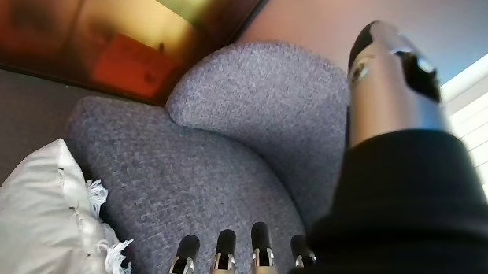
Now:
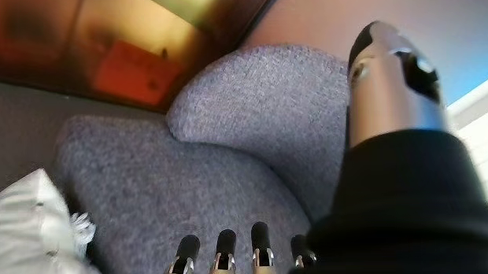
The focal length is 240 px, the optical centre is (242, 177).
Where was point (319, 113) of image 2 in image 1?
[304, 106]
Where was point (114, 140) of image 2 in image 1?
[122, 119]
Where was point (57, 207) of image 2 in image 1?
[75, 172]
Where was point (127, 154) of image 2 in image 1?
[134, 132]
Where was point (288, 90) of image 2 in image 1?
[277, 83]
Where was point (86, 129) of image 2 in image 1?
[97, 108]
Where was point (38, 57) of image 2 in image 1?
[41, 47]
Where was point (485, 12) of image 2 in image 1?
[451, 18]
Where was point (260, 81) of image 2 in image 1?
[251, 73]
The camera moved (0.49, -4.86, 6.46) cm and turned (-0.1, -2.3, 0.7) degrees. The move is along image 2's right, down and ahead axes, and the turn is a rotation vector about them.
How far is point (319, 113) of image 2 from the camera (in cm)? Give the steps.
Match in image 1: (304, 106)
Lens distortion: small
Without the rotation = (304, 106) rotated by (0.1, 2.3, -0.7) degrees = (314, 104)
Shift in y = 104 - 113 = -9 px, too small to triangulate
Depth ~ 67.9 cm
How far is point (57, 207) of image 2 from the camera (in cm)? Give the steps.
Match in image 1: (75, 172)
Lens distortion: small
Without the rotation = (75, 172) rotated by (0.1, 2.3, -0.7) degrees = (89, 174)
Shift in y = 174 - 207 = -33 px
Pixels from centre = 174 - 177 = -3 px
Depth = (focal length * move down - pixels from centre * move ahead) / shift = (240 * (-4.86) - (-3) * 6.46) / (-33) = (-1166.4 - (-19.38)) / (-33) = -1147.02 / (-33) = 34.8 cm
